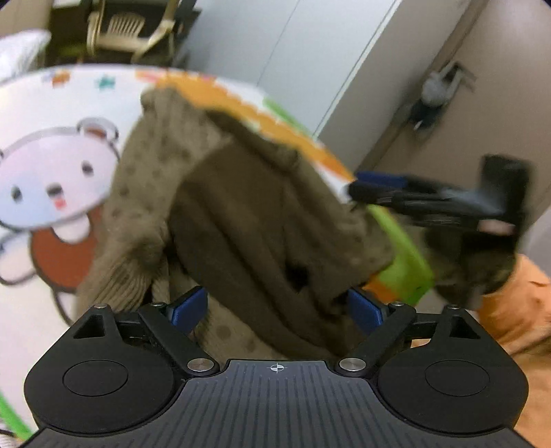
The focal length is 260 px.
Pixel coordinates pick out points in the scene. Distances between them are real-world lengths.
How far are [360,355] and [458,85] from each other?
1.314m

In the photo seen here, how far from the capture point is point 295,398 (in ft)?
0.160

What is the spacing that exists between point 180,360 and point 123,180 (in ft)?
0.554

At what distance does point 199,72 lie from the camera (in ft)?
4.109

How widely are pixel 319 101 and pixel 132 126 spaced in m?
0.706

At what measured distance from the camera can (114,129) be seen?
26.5 cm

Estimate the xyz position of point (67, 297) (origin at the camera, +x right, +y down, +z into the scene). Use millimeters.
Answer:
(-146, 49, 132)

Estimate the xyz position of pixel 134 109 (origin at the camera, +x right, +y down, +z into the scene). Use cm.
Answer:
(-20.6, -17.3, 30.7)

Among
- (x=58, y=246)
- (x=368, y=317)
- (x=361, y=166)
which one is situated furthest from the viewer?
(x=361, y=166)

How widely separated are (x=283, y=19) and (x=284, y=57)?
17.9 cm

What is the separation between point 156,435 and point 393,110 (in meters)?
1.319

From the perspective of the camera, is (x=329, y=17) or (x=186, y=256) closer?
(x=186, y=256)

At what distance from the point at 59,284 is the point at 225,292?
12.9cm

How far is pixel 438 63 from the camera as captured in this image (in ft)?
2.787

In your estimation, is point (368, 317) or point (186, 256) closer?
point (368, 317)

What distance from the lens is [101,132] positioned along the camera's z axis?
0.826 feet

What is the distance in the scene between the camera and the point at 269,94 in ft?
3.159

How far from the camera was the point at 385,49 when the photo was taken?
25.03 inches

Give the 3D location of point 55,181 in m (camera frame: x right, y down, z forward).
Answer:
(-0.215, -0.046, 0.181)

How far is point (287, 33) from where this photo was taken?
0.797 m

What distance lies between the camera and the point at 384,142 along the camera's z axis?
3.922 feet

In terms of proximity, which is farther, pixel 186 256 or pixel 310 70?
pixel 310 70

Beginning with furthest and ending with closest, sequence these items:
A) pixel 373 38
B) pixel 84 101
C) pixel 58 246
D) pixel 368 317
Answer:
1. pixel 373 38
2. pixel 84 101
3. pixel 58 246
4. pixel 368 317
